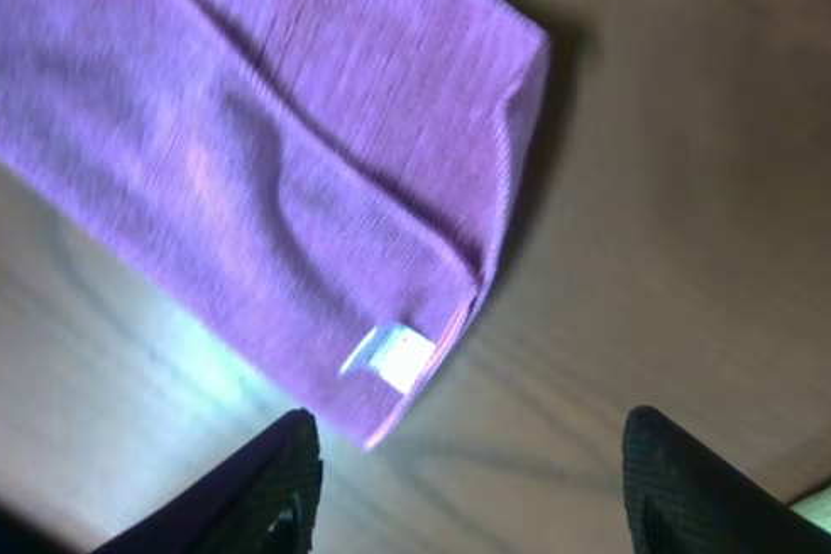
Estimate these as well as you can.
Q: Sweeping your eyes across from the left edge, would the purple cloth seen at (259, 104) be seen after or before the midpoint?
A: before
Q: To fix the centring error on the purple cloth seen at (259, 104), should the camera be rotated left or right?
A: left
